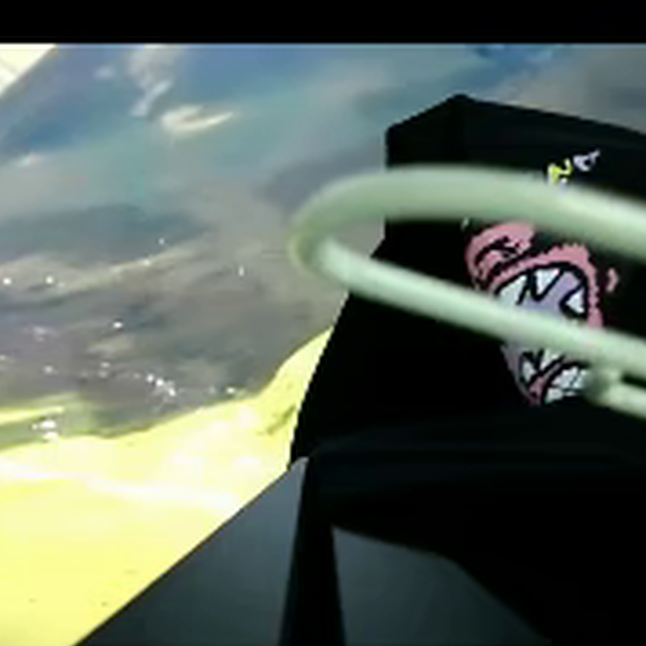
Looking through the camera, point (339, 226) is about 0.43 metres away.
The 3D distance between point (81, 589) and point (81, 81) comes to 0.24 metres.
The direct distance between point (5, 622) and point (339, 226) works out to 0.25 metres.
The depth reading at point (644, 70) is 0.45 metres.
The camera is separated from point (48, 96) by 0.40 metres.
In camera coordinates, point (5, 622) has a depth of 0.42 metres.
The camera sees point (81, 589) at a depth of 0.42 metres.
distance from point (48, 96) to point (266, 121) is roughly 0.10 metres
